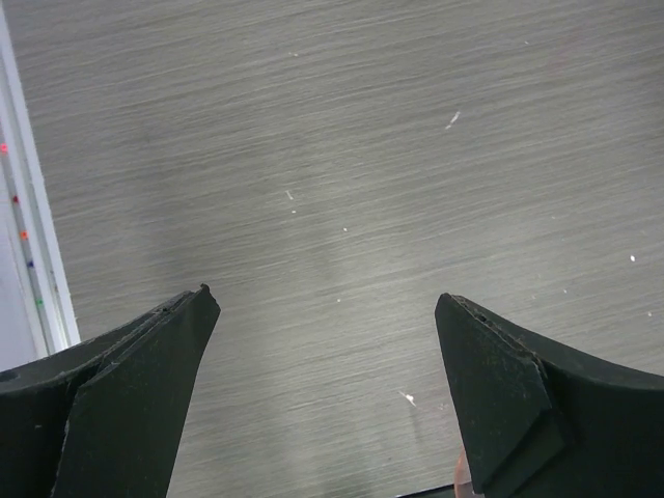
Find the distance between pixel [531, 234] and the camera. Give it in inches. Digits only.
16.7
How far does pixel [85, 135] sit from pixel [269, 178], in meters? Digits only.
0.194
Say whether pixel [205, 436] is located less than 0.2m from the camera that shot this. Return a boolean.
False
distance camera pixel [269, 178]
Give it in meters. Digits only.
0.418
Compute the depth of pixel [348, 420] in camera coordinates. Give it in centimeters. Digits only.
42.2
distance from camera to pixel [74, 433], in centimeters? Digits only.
7.0
